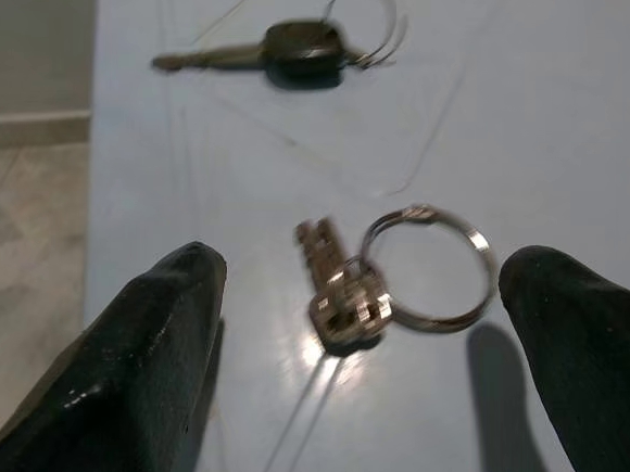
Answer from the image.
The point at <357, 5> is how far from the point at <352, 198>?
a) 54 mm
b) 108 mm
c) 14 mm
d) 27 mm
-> b
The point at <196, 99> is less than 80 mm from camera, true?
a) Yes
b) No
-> b
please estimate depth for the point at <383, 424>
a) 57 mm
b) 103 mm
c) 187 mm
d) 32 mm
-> b
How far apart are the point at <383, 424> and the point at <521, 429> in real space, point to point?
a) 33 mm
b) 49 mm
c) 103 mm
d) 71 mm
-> a
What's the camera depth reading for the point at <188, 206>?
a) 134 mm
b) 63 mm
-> a
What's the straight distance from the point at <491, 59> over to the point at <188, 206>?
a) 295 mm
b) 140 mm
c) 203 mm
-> b
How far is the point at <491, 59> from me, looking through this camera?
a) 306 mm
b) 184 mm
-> b
